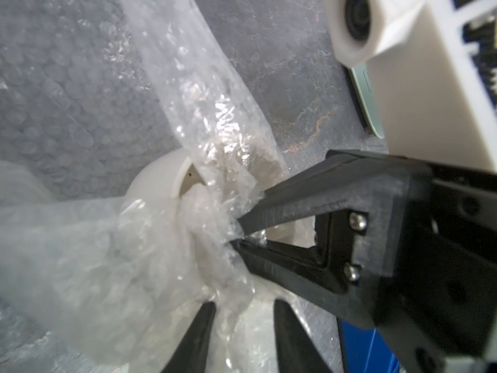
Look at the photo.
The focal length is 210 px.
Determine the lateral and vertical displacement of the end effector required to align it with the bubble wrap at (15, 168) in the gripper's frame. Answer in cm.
13.1 centimeters to the left, 4.4 centimeters up
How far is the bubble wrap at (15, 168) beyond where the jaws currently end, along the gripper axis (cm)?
4.9 centimeters
